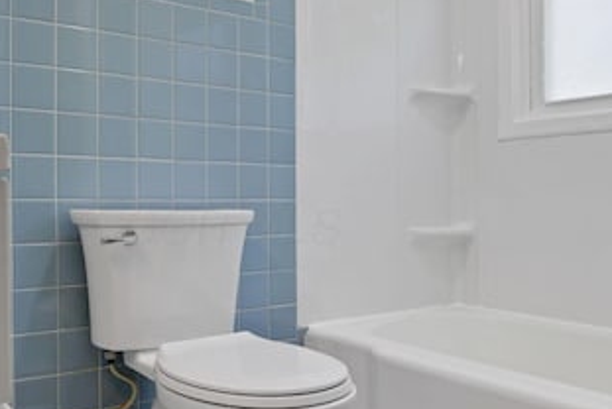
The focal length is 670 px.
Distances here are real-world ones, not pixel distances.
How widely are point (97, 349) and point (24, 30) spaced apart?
2.84ft

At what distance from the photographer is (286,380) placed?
4.27 feet

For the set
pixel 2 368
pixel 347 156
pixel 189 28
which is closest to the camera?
pixel 2 368

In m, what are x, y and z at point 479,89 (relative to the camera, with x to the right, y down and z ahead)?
(0.64, -0.44, 2.68)

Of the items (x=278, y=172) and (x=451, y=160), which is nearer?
(x=278, y=172)

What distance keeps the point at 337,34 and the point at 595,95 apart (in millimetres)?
880

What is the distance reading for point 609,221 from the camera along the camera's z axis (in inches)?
90.1

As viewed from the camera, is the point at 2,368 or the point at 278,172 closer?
the point at 2,368

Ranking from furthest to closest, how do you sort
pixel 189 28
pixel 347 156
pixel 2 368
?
pixel 347 156 → pixel 189 28 → pixel 2 368

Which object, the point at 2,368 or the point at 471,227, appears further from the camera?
the point at 471,227

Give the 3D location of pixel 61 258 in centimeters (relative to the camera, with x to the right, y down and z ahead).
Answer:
(-65, 14, 169)

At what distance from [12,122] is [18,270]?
14.8 inches

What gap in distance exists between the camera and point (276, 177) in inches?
85.5

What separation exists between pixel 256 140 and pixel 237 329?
597 mm

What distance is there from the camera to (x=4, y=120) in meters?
1.60

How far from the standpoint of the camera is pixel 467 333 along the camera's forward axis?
2523 millimetres

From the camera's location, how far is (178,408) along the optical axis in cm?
133

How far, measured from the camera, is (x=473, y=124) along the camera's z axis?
106 inches

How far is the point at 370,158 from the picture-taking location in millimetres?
2462

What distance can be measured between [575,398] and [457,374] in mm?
291

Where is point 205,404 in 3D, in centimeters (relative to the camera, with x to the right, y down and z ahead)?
(-20, 39, 127)

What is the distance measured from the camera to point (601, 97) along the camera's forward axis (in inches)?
93.3

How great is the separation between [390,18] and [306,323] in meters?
1.16
